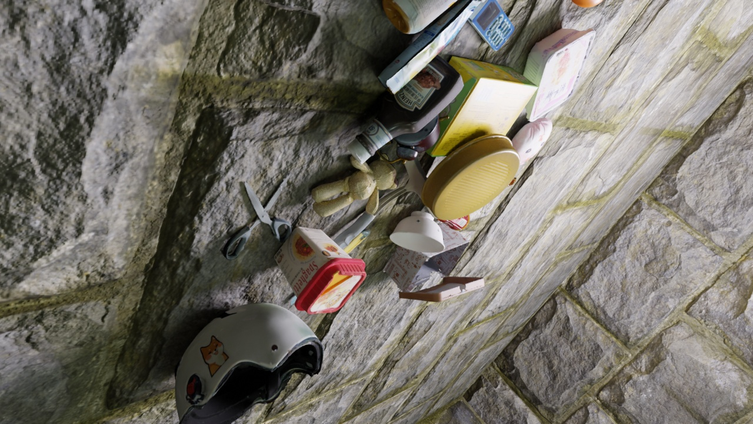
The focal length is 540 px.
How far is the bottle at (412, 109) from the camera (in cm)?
81.0
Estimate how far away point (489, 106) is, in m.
0.920
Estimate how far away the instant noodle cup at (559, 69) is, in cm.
105.2
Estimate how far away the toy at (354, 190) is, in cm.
89.8
